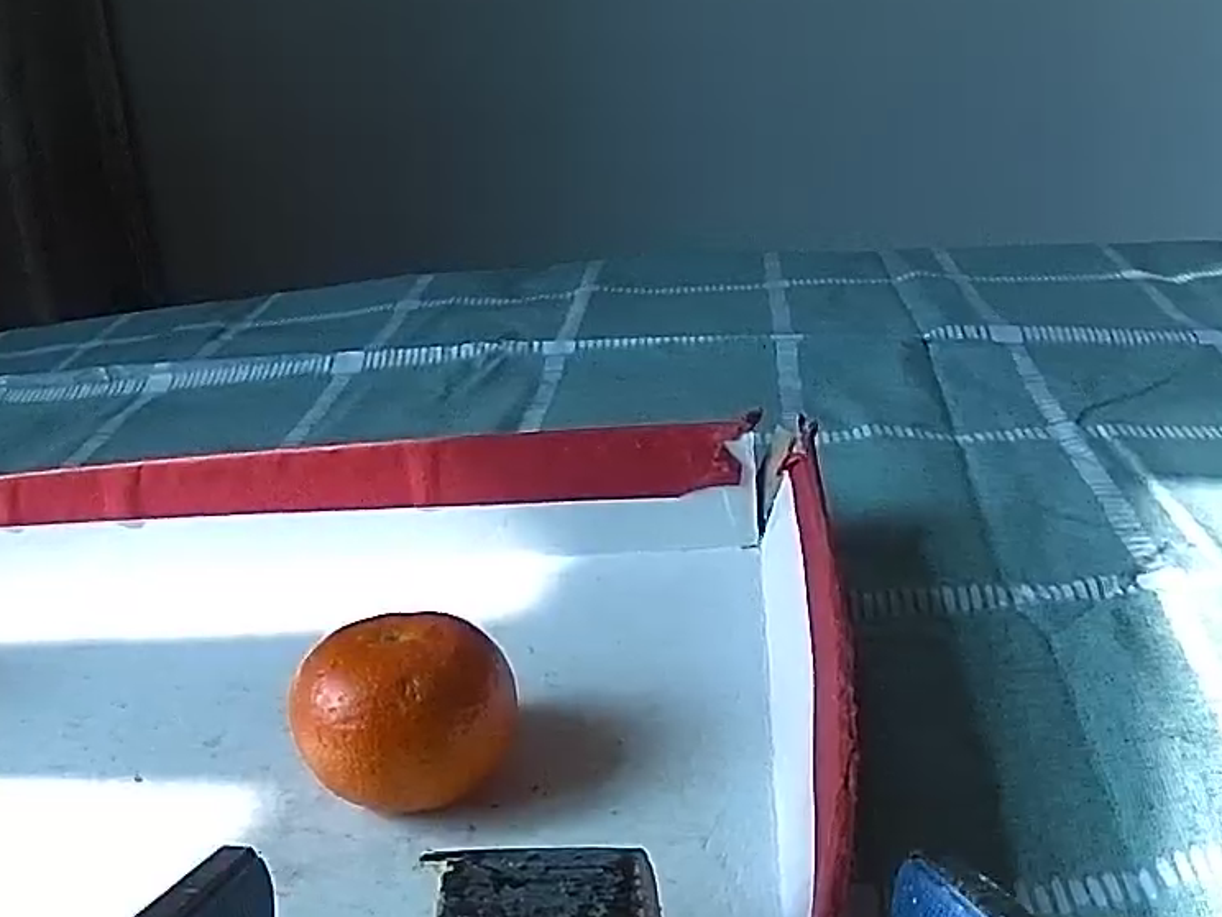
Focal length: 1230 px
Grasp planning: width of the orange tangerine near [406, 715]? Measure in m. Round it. 0.05 m
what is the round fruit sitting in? a shallow white-lined box or tray
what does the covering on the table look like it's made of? woven fabric
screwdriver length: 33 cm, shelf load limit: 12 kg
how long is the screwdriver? the screwdriver is 33 cm long.
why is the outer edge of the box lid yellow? it's not yellow, it's red
